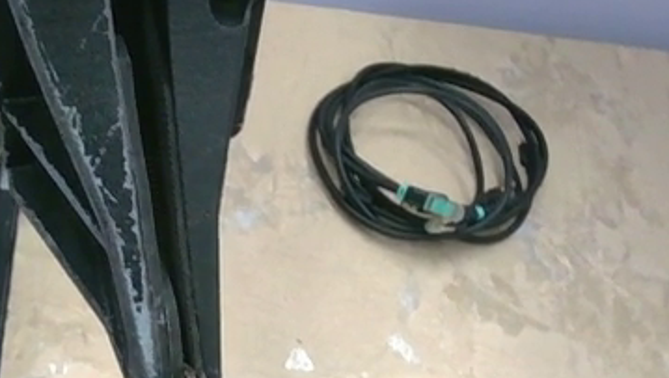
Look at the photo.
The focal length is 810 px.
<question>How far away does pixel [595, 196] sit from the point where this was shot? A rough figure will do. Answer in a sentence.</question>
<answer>That's 66 centimetres.</answer>
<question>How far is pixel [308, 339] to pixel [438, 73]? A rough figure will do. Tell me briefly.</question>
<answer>Straight line: 27 centimetres.</answer>
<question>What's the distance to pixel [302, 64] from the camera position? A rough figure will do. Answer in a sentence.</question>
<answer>Pixel [302, 64] sits about 66 centimetres away.</answer>
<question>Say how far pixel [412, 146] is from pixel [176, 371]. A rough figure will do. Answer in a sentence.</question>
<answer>My estimate is 50 centimetres.</answer>
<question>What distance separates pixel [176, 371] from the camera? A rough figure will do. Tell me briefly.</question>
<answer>15 centimetres or so.</answer>
